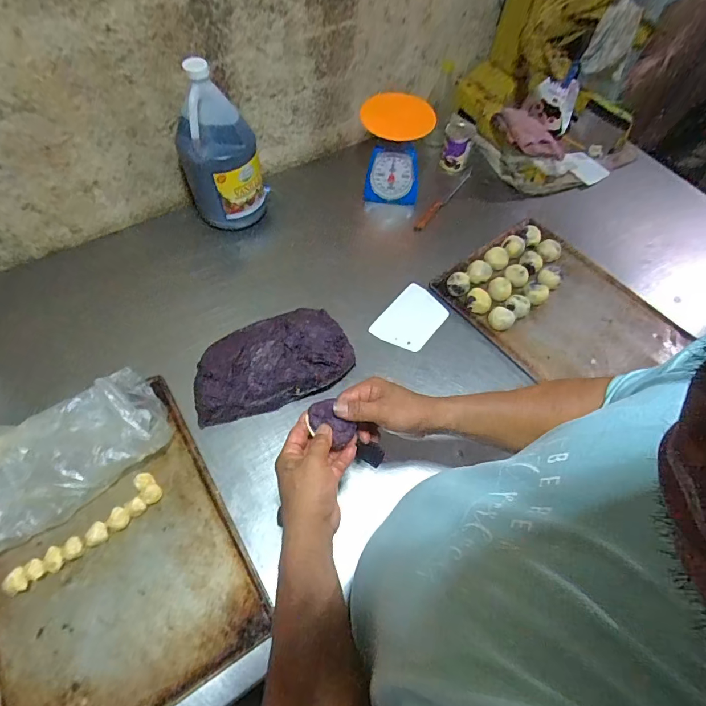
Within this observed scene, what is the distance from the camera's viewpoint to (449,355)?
2.592ft

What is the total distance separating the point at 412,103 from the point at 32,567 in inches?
41.39

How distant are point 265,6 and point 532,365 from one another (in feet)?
2.634

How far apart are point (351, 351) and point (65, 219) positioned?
0.643 metres

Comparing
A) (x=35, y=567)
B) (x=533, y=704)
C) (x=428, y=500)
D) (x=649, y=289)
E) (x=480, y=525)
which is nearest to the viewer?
(x=533, y=704)

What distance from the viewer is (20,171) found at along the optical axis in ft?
2.521

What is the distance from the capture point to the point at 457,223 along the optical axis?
3.325 ft

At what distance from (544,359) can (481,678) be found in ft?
2.305

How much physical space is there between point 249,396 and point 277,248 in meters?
0.423

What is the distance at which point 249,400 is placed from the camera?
26.35 inches

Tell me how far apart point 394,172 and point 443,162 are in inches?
6.58

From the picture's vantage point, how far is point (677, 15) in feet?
4.399

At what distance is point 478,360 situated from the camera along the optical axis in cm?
78.5

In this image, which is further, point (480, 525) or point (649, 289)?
point (649, 289)

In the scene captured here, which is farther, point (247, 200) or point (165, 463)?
point (247, 200)

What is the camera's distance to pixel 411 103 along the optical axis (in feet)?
2.979

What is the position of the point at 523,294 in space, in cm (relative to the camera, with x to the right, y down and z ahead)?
(34.6, -11.7, 83.8)

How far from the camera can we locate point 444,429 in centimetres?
50.2

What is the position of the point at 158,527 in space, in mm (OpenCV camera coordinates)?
(-289, 261, 616)

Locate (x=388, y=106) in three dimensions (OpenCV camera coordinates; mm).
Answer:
(79, -525, 920)

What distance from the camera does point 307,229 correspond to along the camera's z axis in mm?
968

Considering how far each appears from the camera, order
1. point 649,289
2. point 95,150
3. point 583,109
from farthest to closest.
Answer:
point 583,109 → point 649,289 → point 95,150

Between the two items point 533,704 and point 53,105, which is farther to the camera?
point 53,105
